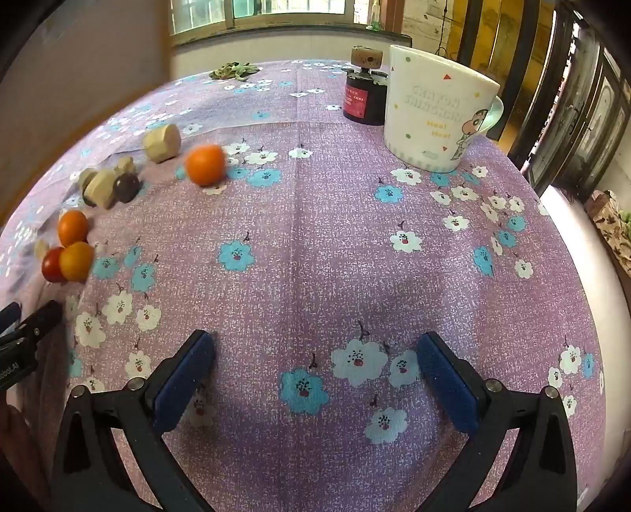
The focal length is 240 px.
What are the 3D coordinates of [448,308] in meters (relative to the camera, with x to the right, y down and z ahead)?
(0.075, 0.025, 0.119)

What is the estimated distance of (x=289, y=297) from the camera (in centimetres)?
12.4

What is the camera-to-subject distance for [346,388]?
9.9 cm

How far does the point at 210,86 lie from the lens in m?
0.354

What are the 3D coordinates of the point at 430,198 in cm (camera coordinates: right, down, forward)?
(9.1, -5.0, 16.8)

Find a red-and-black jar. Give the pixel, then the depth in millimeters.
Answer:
[365,99], 211 millimeters

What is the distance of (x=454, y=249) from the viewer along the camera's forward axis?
5.55 inches

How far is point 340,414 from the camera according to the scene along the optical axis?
0.092 meters

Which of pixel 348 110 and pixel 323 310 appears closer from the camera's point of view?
pixel 323 310

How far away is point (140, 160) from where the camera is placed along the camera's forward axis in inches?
7.97

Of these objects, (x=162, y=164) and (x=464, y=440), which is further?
(x=162, y=164)

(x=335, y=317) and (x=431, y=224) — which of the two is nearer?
(x=335, y=317)

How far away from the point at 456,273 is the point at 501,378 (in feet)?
0.233

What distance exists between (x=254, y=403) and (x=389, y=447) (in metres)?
0.065

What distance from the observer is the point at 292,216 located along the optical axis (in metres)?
0.154

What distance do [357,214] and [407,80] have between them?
0.115 metres

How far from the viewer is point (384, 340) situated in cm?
11.1

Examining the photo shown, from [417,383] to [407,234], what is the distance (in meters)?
0.092

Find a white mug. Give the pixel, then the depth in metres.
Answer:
(434, 114), 0.142 metres
